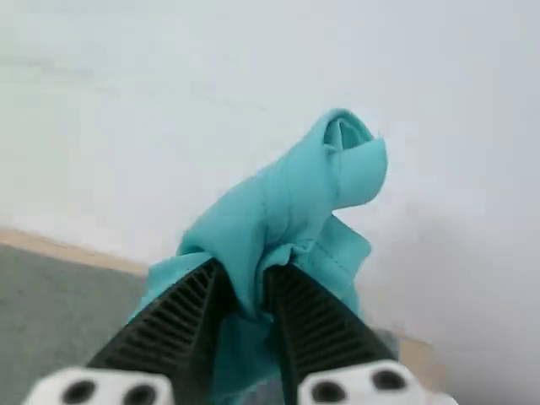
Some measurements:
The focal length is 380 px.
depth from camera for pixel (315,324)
9.3 cm, roughly.
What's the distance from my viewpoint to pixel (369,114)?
43.4 cm or so.
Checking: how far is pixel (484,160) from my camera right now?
The camera is 40.0 cm from pixel (484,160).
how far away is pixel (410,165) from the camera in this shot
Close to 41.3 cm.
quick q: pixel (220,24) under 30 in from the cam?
Yes
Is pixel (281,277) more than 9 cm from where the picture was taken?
Yes
